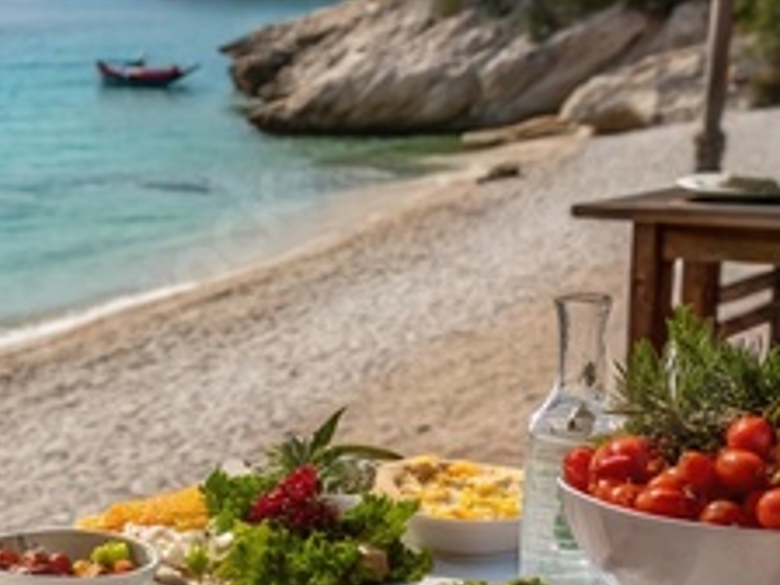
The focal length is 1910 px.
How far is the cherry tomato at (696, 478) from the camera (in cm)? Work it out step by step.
Opposite edges: (700, 451), (700, 500)
Real span ≈ 5.4 cm
Span in the image = 500 − 451 = 49 px
Depth = focal length × real span / span in the image = 1910 × 5.4 / 49 = 210.5 cm
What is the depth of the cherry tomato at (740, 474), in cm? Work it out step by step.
Opposite edges: (714, 470), (767, 470)
Real span ≈ 5.9 cm
Span in the image = 767 − 714 = 53 px
Depth = focal length × real span / span in the image = 1910 × 5.9 / 53 = 212.6 cm
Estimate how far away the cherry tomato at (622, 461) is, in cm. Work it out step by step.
Opposite edges: (590, 458), (657, 458)
Real span ≈ 7.7 cm
Span in the image = 657 − 590 = 67 px
Depth = focal length × real span / span in the image = 1910 × 7.7 / 67 = 219.5 cm
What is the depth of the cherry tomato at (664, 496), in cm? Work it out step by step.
Opposite edges: (634, 503), (702, 503)
Real span ≈ 7.5 cm
Span in the image = 702 − 634 = 68 px
Depth = focal length × real span / span in the image = 1910 × 7.5 / 68 = 210.7 cm
